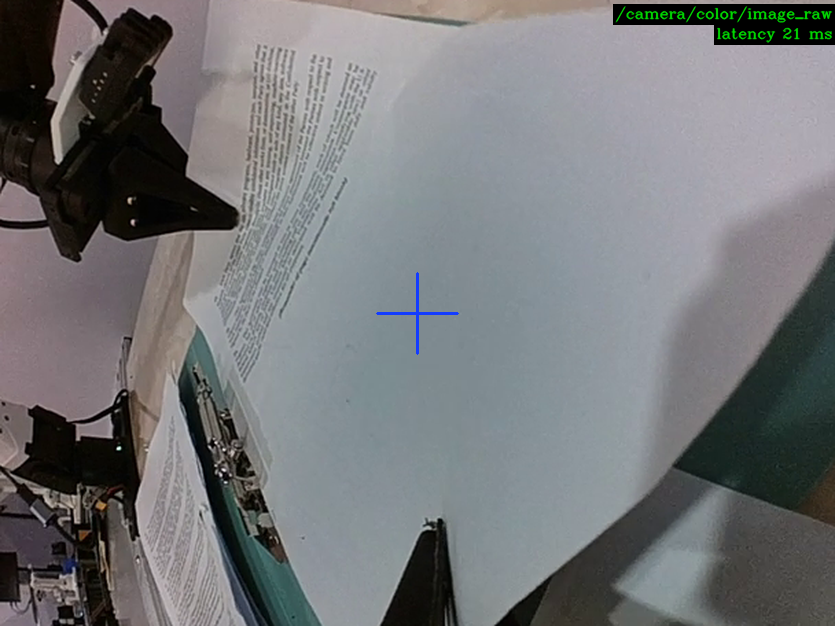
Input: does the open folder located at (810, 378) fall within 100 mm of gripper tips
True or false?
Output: true
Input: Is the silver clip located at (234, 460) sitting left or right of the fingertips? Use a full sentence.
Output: Horizontally, the silver clip located at (234, 460) is offset from the gripper to the left.
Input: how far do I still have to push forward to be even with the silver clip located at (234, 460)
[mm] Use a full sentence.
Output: The forward distance from the fingertips along the tool axis to the silver clip located at (234, 460) is 100 mm.
